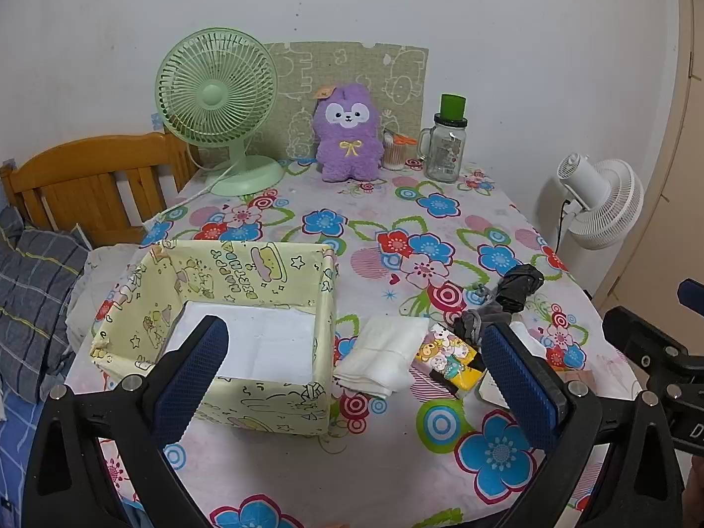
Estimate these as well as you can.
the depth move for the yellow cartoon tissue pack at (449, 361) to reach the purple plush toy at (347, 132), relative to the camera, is farther
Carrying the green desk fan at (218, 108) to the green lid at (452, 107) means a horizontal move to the right in the frame.
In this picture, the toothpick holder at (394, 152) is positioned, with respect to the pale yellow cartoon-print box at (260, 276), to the right.
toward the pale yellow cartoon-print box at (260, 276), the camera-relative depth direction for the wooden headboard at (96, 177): closer
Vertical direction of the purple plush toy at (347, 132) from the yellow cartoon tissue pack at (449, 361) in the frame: up
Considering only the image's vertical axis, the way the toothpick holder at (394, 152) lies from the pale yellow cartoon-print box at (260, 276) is up.
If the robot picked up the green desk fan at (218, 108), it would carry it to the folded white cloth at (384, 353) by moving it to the right in the frame.
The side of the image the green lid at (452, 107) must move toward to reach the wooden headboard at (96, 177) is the left.
